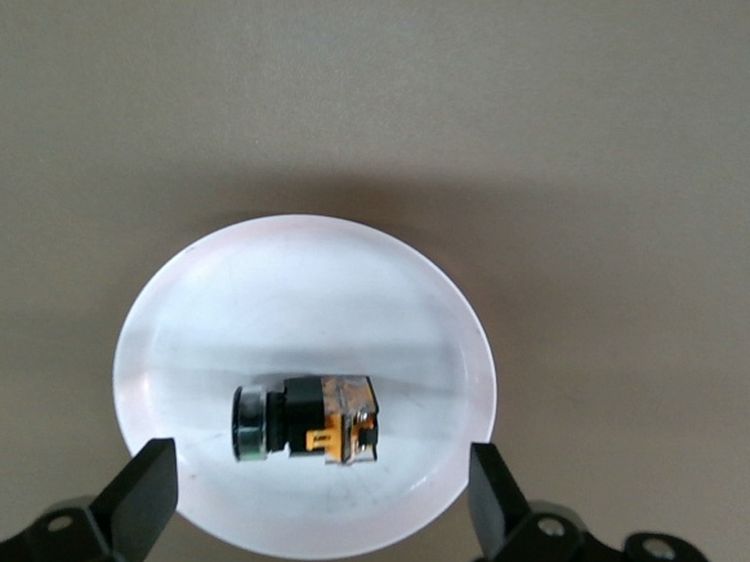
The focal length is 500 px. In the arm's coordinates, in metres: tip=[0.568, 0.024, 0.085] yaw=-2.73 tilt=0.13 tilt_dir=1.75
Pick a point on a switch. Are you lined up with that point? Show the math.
Switch: pixel (307, 420)
Spot straight below the gripper: (341, 349)
Gap right in the image: about -0.014 m
Gap up in the image: about -0.020 m
Image right, in the arm's axes = (cos(yaw), sin(yaw)) = (cos(-2.73), sin(-2.73)) = (-0.916, -0.400)
Image up, in the arm's axes = (-sin(yaw), cos(yaw)) = (0.400, -0.916)
Move = gap right * image right + gap up * image up = -0.014 * (-0.916, -0.400) + (-0.020) * (0.400, -0.916) = (0.005, 0.024) m
New position = tip + move = (0.568, 0.024) + (0.005, 0.024) = (0.573, 0.048) m
Distance to move = sqrt(0.005^2 + 0.024^2) = 0.025 m
Lined up (within 0.02 m)? 0.025 >= 0.02, so no
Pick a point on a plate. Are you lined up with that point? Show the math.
Plate: pixel (307, 285)
Spot straight below the gripper: (341, 349)
Gap right in the image: about -0.016 m
Gap up in the image: about 0.034 m
Image right, in the arm's axes = (cos(yaw), sin(yaw)) = (cos(-2.73), sin(-2.73)) = (-0.916, -0.400)
Image up, in the arm's axes = (-sin(yaw), cos(yaw)) = (0.400, -0.916)
Move = gap right * image right + gap up * image up = -0.016 * (-0.916, -0.400) + 0.034 * (0.400, -0.916) = (0.028, -0.025) m
New position = tip + move = (0.568, 0.024) + (0.028, -0.025) = (0.596, -0.001) m
Distance to move = sqrt(0.028^2 + (-0.025)^2) = 0.038 m
Lined up (within 0.02 m)? 0.038 >= 0.02, so no
